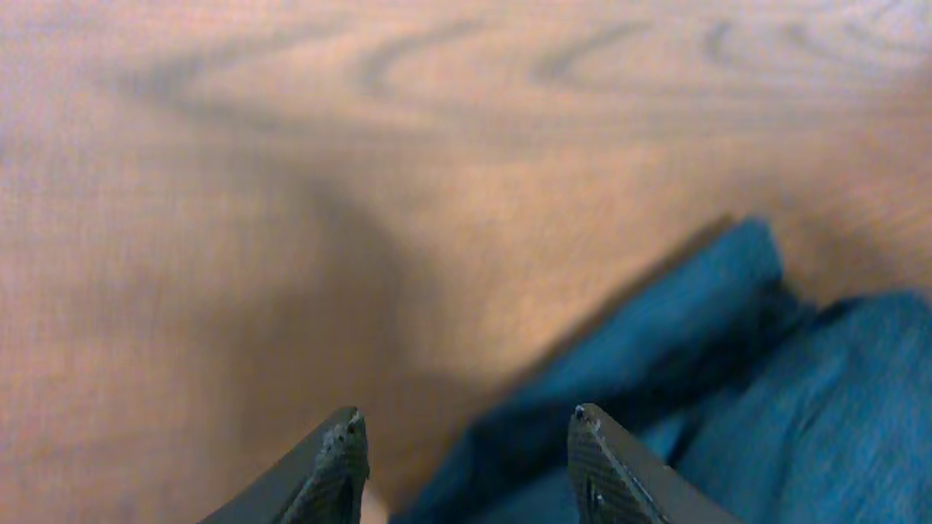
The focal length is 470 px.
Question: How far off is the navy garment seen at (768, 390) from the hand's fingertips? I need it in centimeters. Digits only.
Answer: 17.6

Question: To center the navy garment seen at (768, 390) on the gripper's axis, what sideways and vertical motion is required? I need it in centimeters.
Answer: right: 13.3, down: 7.0

